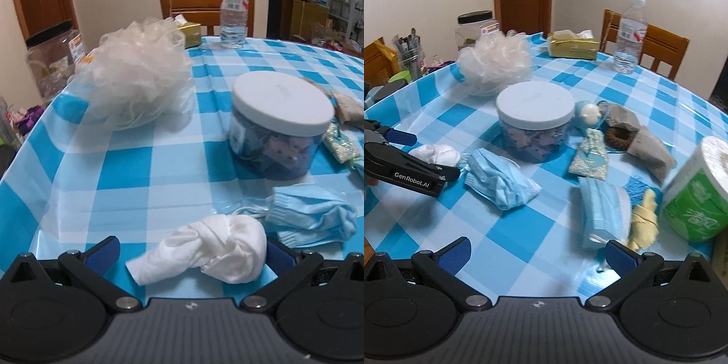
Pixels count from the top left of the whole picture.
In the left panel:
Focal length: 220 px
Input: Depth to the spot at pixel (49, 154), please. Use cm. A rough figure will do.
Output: ~20 cm
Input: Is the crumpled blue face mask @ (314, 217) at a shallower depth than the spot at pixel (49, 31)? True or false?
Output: true
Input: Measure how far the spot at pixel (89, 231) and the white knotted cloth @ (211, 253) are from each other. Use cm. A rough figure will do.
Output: ~11 cm
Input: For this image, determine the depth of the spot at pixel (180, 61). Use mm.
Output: ~214 mm
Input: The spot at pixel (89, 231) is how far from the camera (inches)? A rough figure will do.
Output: ~7 in
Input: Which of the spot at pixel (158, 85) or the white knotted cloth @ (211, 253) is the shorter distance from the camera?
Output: the white knotted cloth @ (211, 253)
